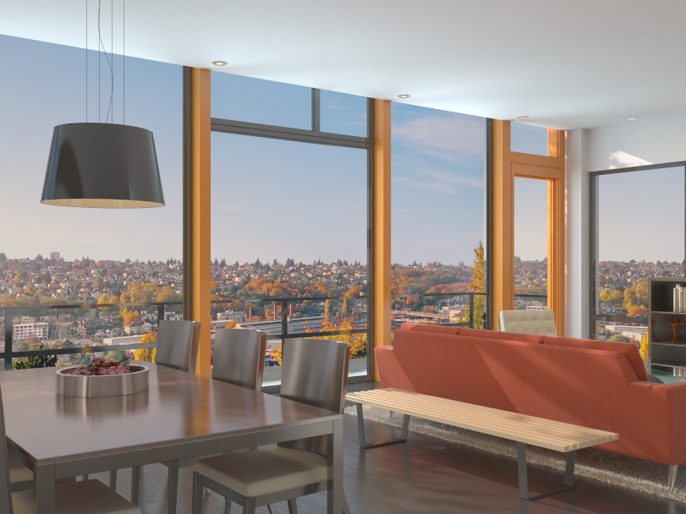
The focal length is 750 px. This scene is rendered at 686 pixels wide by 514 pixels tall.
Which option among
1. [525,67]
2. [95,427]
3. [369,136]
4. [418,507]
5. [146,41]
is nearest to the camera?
[95,427]

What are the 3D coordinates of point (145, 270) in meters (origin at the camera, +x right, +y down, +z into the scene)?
(-1.82, 0.13, 6.91)

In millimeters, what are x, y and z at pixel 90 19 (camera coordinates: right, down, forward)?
(-1887, -1777, 5640)

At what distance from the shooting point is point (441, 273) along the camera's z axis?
9115mm

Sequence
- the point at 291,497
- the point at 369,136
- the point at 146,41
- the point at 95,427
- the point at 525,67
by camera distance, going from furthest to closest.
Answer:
the point at 369,136 > the point at 525,67 > the point at 146,41 > the point at 291,497 > the point at 95,427

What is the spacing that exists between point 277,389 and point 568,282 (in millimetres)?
4662

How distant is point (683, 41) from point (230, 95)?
13.5 feet

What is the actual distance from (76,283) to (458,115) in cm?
508

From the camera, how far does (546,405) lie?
15.8 ft

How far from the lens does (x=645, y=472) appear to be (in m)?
4.56

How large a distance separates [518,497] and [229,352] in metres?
1.81

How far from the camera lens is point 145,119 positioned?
6918mm

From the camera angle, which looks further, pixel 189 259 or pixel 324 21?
pixel 189 259

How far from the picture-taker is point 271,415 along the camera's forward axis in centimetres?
298

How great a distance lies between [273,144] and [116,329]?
244cm

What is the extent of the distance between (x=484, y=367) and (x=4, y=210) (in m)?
4.06

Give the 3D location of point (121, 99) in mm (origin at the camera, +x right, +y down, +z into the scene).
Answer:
(-1993, -1419, 6788)

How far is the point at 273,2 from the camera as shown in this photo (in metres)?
5.28

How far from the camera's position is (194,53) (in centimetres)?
655

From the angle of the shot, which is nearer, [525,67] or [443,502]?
[443,502]

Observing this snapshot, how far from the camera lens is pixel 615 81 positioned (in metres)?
7.49

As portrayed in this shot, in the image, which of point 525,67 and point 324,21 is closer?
point 324,21

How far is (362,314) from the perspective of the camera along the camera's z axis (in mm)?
8395
